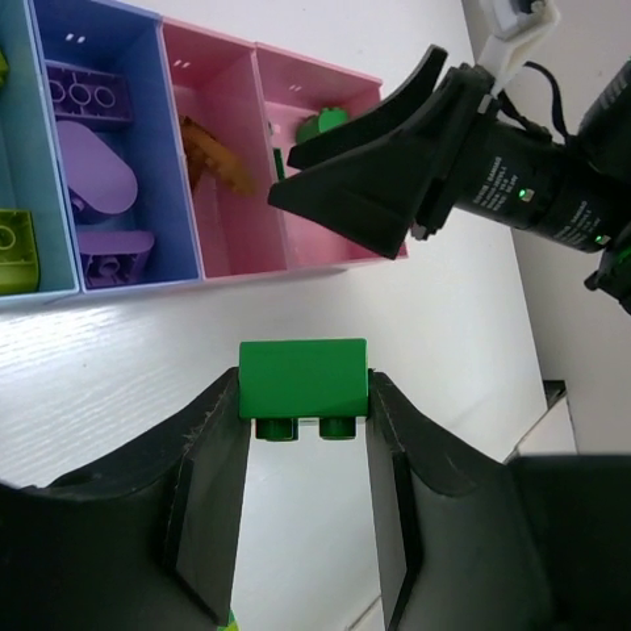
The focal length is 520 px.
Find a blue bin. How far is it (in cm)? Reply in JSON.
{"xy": [15, 121], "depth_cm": 28.9}
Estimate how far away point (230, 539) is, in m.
0.116
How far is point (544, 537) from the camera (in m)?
0.034
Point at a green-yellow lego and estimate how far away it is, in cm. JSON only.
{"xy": [0, 246], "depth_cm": 28.2}
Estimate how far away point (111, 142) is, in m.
0.347
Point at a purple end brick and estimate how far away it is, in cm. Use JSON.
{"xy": [113, 257], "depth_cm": 32.4}
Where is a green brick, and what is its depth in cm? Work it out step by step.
Pixel: (292, 377)
Edge pixels: (239, 380), (366, 378)
Span in the image = √((366 - 239)² + (380 - 378)²) = 127 px
Real span ≈ 3.2 cm
Distance = focal length · real span / span in the image = 520 · 3.2 / 127 = 13.1 cm
